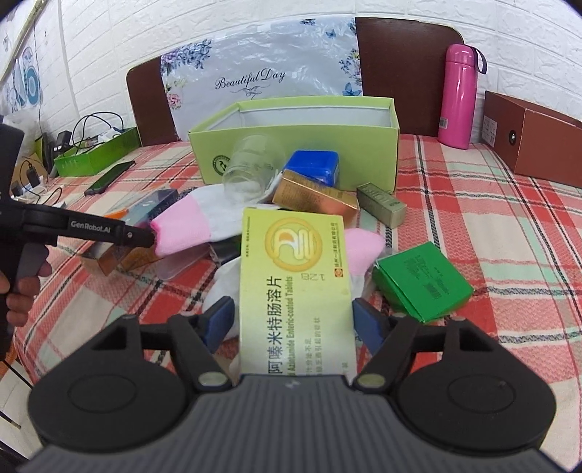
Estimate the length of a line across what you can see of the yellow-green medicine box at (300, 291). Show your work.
True size ≈ 5.6 cm
Opposite edges: (239, 291), (350, 292)
Size in the image = sqrt((350 - 239)^2 + (292 - 291)^2) = 111 px
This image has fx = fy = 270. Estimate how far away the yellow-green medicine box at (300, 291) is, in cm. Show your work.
Depth = focal length * true size / size in the image = 270 * 5.6 / 111 = 13.6 cm
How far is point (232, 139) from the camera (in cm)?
33.2
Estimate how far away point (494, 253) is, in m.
0.216
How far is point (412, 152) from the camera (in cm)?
39.9
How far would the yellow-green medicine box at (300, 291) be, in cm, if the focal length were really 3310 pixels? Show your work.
Depth = focal length * true size / size in the image = 3310 * 5.6 / 111 = 167.0 cm
